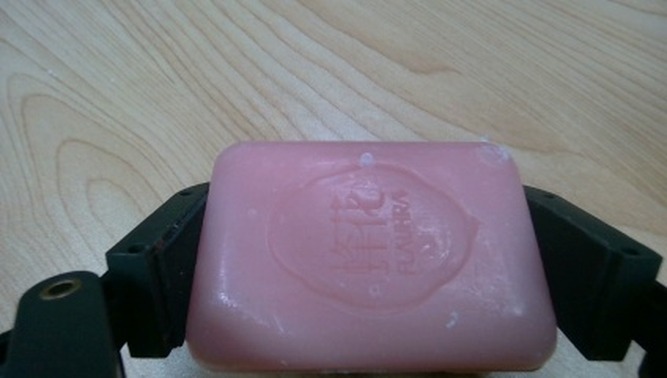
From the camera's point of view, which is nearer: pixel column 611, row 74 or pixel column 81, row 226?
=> The closer one is pixel column 81, row 226.
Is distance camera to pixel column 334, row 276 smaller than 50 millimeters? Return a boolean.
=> false
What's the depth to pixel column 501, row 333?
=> Somewhere near 65 millimeters.
